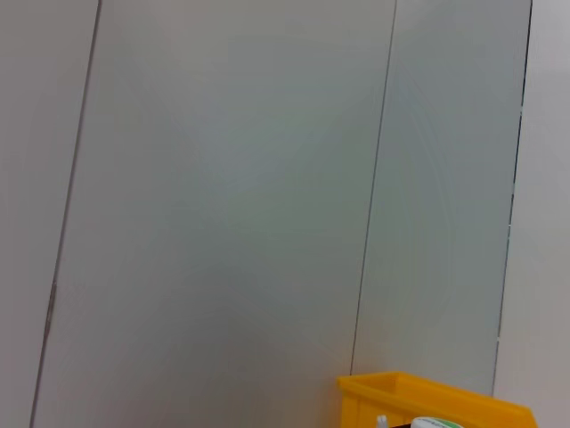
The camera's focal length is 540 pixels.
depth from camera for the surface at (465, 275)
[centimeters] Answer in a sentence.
The estimated depth of the surface at (465, 275) from the camera is 93.1 cm.
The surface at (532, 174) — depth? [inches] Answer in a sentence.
In camera coordinates, the surface at (532, 174) has a depth of 40.0 in.
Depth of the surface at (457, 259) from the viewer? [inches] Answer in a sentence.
Along the camera's viewing axis, the surface at (457, 259) is 35.9 in out.
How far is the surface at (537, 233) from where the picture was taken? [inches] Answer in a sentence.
The surface at (537, 233) lies at roughly 39.2 in from the camera.
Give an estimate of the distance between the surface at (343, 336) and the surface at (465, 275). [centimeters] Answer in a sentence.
The segment joining the surface at (343, 336) and the surface at (465, 275) has a length of 31.5 cm.
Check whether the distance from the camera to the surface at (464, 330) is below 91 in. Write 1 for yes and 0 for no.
1
